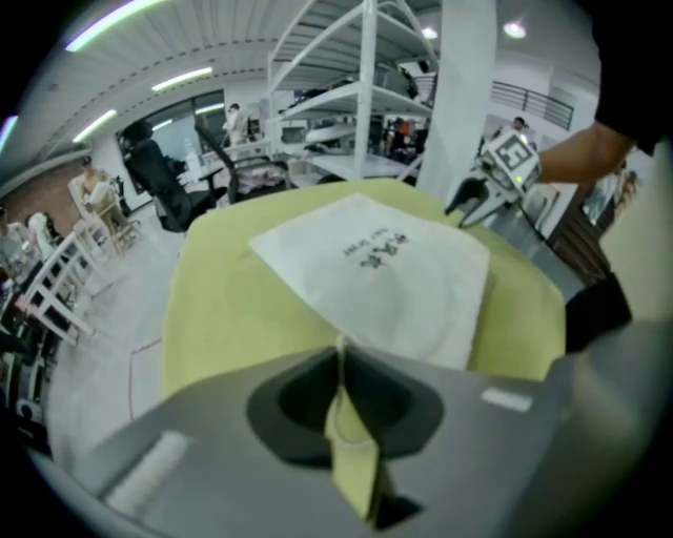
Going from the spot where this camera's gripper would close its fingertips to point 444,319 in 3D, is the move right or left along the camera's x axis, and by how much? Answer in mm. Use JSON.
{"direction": "right", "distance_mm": 101}

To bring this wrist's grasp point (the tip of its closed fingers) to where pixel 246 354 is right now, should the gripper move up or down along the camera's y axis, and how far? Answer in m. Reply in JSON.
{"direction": "down", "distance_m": 0.025}

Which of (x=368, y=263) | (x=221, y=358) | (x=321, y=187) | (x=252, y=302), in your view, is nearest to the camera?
(x=221, y=358)

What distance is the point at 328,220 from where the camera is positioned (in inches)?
10.38

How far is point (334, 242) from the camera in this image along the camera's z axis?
0.223m

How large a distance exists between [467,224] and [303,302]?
0.303 metres

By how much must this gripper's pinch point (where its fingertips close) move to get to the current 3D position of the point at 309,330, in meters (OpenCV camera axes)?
(-0.035, 0.005, 0.036)

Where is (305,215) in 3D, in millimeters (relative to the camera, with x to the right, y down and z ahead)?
(-59, -97, 272)

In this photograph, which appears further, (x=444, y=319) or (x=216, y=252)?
(x=216, y=252)

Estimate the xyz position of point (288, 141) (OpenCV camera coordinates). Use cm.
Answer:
(-144.3, -376.1, 375.2)

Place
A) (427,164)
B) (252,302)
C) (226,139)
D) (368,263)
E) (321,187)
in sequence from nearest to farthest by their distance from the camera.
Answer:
(252,302) < (368,263) < (321,187) < (427,164) < (226,139)

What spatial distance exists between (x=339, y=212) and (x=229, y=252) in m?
0.197

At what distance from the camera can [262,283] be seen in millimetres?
180

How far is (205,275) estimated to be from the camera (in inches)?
7.12

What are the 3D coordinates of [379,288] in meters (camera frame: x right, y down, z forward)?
(0.045, 0.020, 0.169)

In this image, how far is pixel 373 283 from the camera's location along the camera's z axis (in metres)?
0.173

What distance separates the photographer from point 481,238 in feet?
0.938

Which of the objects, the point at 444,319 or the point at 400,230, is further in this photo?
the point at 400,230

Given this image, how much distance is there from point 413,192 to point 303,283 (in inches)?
17.29

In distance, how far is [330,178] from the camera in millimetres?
1379

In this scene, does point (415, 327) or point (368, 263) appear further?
point (368, 263)

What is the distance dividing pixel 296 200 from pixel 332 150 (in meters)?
1.027

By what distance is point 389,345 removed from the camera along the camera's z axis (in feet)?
0.423

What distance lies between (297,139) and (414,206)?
5249 mm

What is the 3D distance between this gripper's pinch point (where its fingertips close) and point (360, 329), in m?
0.032

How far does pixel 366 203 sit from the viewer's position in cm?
31.1

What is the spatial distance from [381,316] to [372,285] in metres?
0.038
